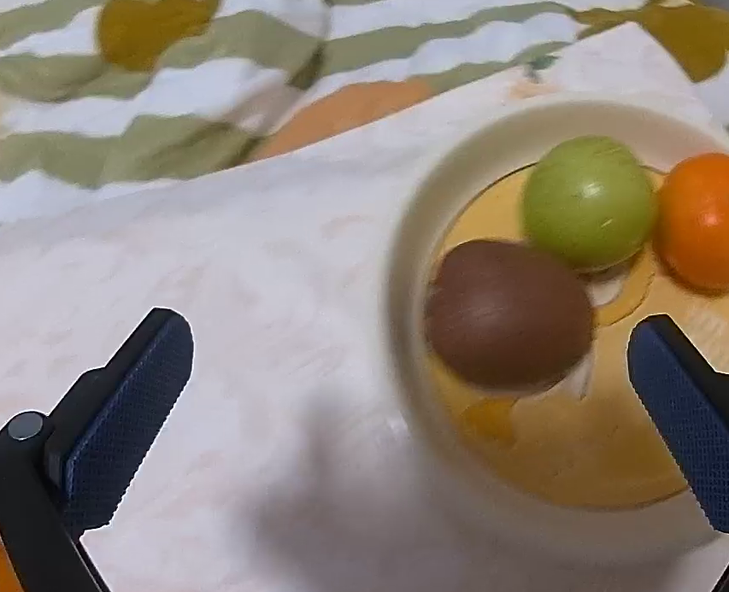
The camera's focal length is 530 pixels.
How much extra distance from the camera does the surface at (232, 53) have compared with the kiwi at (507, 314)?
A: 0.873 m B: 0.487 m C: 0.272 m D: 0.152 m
C: 0.272 m
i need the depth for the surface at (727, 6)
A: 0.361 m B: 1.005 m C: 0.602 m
C: 0.602 m
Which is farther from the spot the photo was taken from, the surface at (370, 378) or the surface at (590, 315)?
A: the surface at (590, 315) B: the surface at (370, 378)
B: the surface at (370, 378)
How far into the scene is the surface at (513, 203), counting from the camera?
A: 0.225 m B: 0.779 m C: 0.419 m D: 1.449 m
A: 0.225 m
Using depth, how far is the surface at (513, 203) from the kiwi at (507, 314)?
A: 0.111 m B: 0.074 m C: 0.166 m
B: 0.074 m
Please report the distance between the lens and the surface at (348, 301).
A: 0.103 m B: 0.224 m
B: 0.224 m
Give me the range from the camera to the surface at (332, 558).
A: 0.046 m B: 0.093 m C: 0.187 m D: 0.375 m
C: 0.187 m
